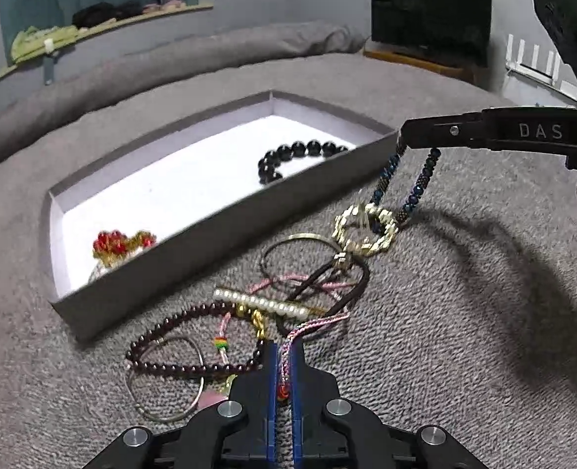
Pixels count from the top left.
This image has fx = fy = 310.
distance from camera to the spot at pixel (163, 141):
30 centimetres
distance from camera to the spot at pixel (312, 200):
22 centimetres
distance from camera to the pearl bar near (259, 302):
15 centimetres
distance from camera to the grey blanket near (458, 342):
13 centimetres
distance from camera to the spot at pixel (425, 302):
15 centimetres
distance from camera to the spot at pixel (365, 131):
28 centimetres
foreground pick, the spot at pixel (56, 446) vs the spot at pixel (539, 310):
The spot at pixel (56, 446)
direct distance the pearl bar near (259, 302)–the grey blanket near (458, 342):
11 centimetres
